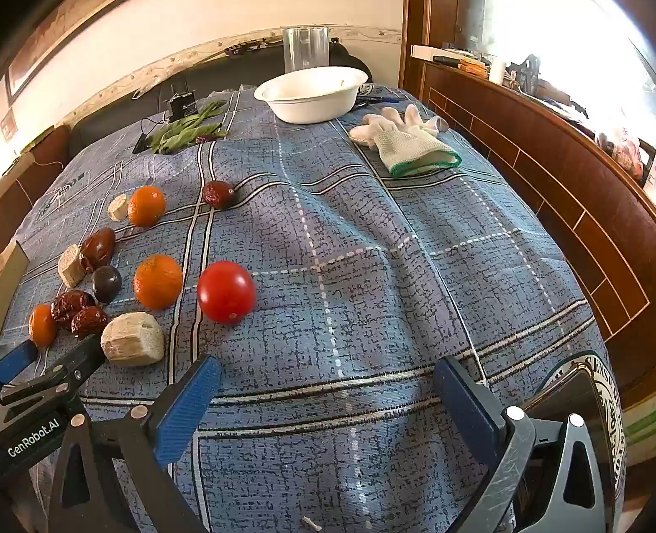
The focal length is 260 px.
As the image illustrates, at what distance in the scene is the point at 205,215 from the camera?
0.597ft

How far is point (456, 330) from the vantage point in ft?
0.343

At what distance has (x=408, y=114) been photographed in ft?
0.885

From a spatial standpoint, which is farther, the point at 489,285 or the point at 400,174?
the point at 400,174

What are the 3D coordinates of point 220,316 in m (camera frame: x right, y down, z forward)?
(-0.050, 0.023, 0.112)

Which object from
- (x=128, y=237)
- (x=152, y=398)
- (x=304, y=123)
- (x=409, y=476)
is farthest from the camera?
(x=304, y=123)

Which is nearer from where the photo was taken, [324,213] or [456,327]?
[456,327]

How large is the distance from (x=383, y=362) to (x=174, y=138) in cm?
36.1

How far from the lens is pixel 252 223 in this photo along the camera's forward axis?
6.78 inches

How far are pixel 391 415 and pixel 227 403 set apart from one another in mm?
71

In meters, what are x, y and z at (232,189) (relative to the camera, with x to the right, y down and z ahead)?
(-0.072, -0.060, 0.182)

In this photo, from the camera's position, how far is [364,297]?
12.7 centimetres

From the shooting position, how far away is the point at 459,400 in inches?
2.94

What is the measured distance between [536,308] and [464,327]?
64 mm

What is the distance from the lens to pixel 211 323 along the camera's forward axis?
122 mm

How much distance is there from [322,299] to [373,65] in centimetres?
152.2

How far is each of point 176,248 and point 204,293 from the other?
0.074 metres

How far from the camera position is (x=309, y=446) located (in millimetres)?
83

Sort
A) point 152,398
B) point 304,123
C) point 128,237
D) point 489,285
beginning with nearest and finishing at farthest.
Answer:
point 152,398 → point 489,285 → point 128,237 → point 304,123

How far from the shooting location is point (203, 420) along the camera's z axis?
0.296ft

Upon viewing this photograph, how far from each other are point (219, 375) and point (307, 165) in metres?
0.184

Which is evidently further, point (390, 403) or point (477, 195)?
point (477, 195)

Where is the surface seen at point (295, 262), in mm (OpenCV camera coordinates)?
(-18, -2, 148)
